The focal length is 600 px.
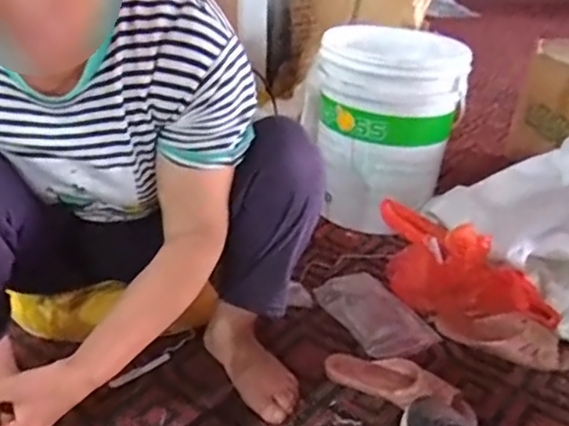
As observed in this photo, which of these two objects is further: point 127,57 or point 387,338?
point 387,338

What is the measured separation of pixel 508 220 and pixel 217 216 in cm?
65.2

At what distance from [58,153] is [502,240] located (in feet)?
2.74

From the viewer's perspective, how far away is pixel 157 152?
0.66 metres

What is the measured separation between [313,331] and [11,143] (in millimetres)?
536

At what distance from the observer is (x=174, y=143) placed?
0.66 m

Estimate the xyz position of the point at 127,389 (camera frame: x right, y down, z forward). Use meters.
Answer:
(-0.221, 0.248, 0.843)

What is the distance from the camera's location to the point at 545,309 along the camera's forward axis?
1.00 meters

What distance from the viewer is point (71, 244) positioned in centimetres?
94.7

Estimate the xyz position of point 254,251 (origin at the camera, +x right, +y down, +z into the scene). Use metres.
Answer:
(-0.037, 0.047, 0.746)

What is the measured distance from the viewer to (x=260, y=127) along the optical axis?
69.9 centimetres

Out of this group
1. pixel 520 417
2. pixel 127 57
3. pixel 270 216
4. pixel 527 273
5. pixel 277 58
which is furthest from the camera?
pixel 277 58

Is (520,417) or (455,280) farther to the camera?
(455,280)

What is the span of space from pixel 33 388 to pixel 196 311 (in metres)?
0.38

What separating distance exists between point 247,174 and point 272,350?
0.32 meters

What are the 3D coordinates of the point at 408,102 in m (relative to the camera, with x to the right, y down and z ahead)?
(0.232, -0.208, 1.137)

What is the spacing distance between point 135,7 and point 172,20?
0.124ft

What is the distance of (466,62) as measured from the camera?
1122 millimetres

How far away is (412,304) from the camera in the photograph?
0.99 m

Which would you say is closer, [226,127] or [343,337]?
[226,127]

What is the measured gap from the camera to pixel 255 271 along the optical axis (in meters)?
0.76

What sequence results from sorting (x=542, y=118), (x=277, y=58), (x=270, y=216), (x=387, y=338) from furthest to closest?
1. (x=277, y=58)
2. (x=542, y=118)
3. (x=387, y=338)
4. (x=270, y=216)

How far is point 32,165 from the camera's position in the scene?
653 mm
